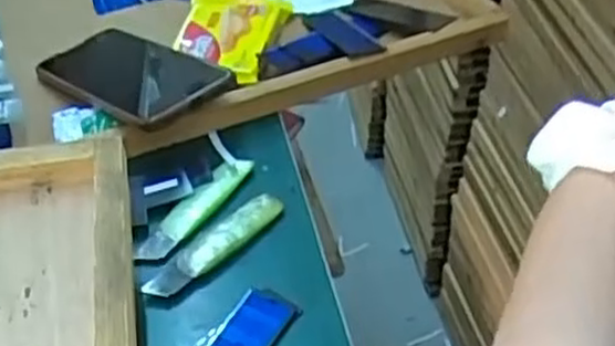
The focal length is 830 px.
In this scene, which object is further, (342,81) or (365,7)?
(365,7)

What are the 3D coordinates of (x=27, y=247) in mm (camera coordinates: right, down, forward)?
(-142, 37, 406)

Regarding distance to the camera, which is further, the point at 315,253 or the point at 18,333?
the point at 315,253

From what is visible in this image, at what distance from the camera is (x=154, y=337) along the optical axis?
43.4 cm

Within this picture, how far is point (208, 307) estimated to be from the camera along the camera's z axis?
17.77 inches

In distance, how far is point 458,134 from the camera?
1.184 meters

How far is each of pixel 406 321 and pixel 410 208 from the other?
183 mm

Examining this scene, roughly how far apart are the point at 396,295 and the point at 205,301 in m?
0.959

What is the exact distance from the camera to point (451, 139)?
3.919ft

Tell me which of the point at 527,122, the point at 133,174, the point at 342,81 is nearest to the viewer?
the point at 133,174

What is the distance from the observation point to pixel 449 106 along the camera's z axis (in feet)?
3.806

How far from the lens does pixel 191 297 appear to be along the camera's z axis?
17.88 inches

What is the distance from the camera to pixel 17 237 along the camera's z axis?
412 mm

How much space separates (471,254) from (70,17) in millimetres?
669

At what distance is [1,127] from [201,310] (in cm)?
20.6

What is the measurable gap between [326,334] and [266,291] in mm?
43

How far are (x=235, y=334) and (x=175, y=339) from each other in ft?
0.105

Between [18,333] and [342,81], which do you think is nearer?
[18,333]

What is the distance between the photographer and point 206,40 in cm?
62.5

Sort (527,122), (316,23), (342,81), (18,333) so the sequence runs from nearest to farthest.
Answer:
(18,333)
(342,81)
(316,23)
(527,122)

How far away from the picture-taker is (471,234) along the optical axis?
115.6cm

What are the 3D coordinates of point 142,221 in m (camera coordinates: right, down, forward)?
(-0.101, 0.030, 0.499)

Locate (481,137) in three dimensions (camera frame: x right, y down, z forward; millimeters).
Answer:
(211, -43, 1064)
